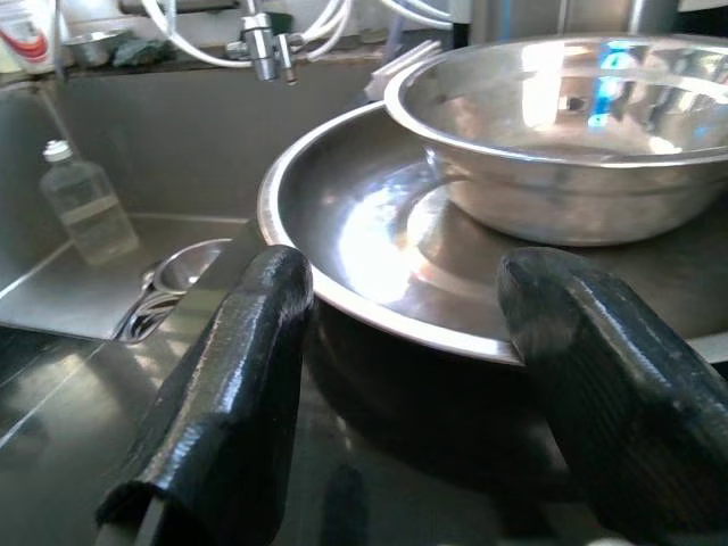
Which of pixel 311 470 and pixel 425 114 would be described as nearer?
pixel 311 470

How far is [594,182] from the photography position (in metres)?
0.122

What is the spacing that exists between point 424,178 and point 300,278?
0.458 ft

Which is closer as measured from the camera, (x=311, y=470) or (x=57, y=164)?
(x=311, y=470)

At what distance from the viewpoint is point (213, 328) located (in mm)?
65

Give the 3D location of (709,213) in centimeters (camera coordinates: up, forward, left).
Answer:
(1.9, 15.8, -12.4)

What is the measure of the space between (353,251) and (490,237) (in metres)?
0.055

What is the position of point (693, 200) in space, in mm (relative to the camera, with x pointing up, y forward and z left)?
(19, 128, -96)

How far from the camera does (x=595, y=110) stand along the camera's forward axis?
0.194 meters

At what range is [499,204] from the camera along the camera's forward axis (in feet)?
0.498

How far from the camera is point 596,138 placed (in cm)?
19.6

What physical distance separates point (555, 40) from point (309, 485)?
0.197m

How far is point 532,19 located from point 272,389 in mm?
227

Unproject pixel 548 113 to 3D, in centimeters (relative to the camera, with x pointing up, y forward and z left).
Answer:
(6.9, 20.1, -8.4)

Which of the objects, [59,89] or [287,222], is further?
[59,89]

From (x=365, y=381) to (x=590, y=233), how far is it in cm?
8.8

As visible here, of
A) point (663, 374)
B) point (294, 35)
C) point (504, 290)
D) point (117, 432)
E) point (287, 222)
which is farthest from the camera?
point (294, 35)

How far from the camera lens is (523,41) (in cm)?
19.5

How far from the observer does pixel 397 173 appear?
0.216m

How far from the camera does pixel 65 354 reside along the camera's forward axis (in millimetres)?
156

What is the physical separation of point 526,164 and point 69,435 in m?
0.150

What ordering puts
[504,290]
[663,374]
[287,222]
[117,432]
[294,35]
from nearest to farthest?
1. [663,374]
2. [504,290]
3. [117,432]
4. [287,222]
5. [294,35]

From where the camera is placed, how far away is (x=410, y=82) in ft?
0.599
